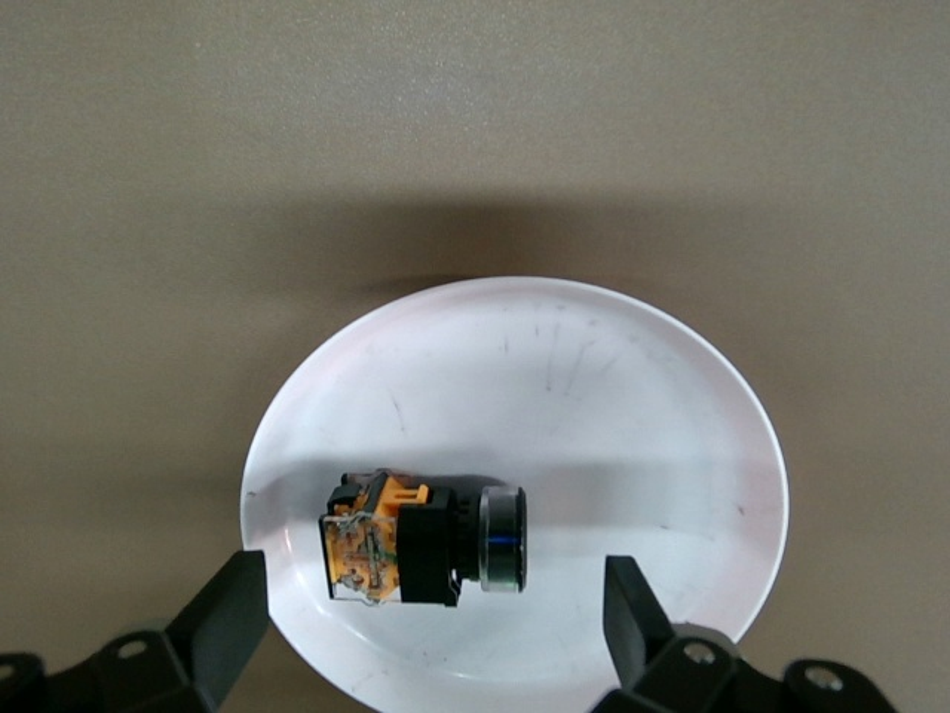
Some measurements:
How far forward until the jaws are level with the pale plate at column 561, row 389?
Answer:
Looks like 38 mm.
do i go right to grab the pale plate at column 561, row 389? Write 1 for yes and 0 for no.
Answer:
1
